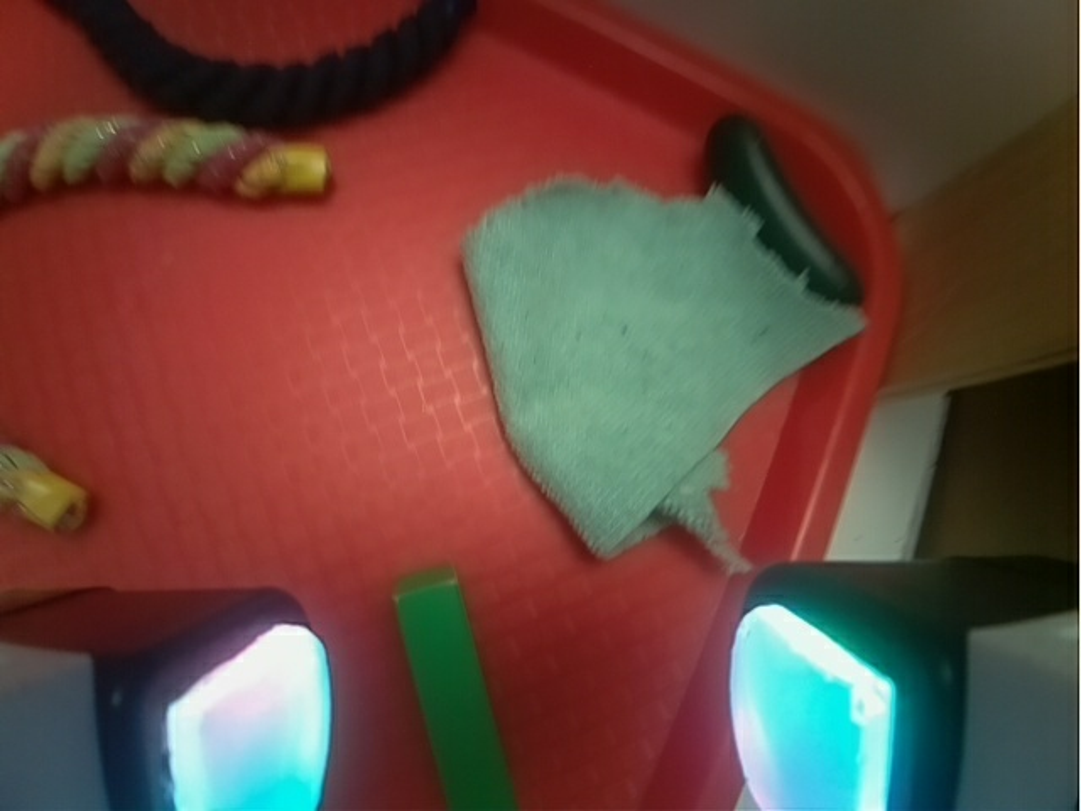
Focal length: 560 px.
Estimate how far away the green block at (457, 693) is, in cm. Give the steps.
Real size ~ 1.5 cm
Endpoints: (418, 704), (485, 686)
Apparent size = sqrt((485 - 418)**2 + (704 - 686)**2) = 69 px
Distance = focal length * real size / apparent size = 560 * 1.5 / 69 = 12.2 cm
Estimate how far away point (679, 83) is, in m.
0.169
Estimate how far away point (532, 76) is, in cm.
17.5
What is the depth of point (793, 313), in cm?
16.2
